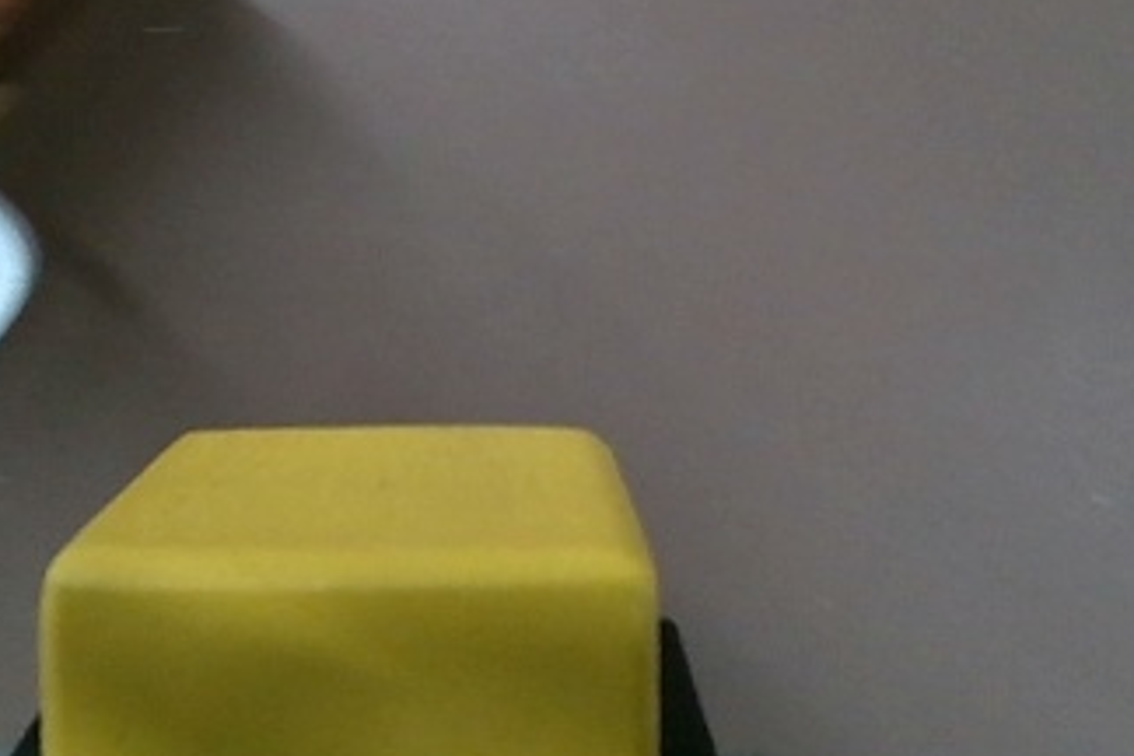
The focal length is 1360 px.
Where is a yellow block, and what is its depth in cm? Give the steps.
Position in the image: (351, 663)
Opposite edges: (43, 729), (656, 729)
Span in pixels = 656 - 43 = 613 px
True span: about 4.9 cm
Distance = focal length * true span / span in pixels = 1360 * 4.9 / 613 = 10.9 cm
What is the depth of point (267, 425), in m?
0.42
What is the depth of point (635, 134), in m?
0.42
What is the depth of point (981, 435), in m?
0.43
